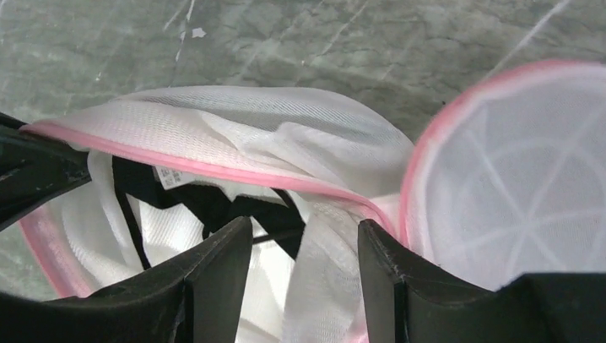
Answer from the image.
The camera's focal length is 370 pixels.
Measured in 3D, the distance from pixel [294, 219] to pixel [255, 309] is 5 cm.
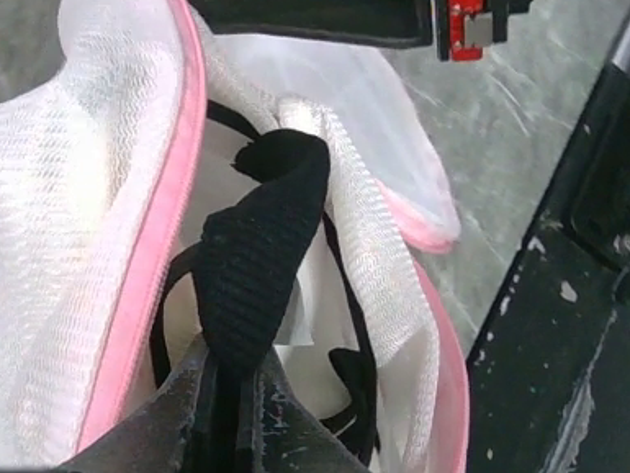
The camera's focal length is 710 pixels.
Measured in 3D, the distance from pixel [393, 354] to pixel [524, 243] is 24 cm.
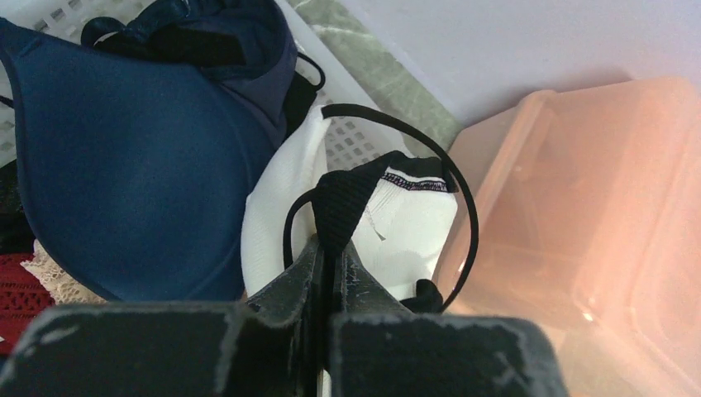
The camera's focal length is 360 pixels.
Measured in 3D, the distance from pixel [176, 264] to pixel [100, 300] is 5 cm.
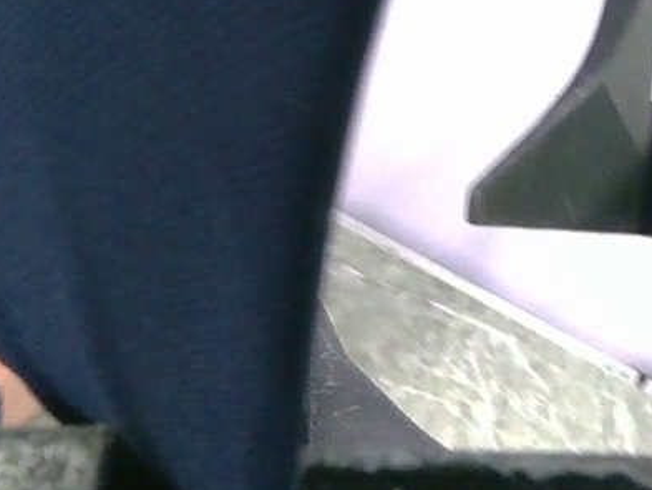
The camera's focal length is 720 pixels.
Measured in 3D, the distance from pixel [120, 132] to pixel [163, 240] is 1 cm.
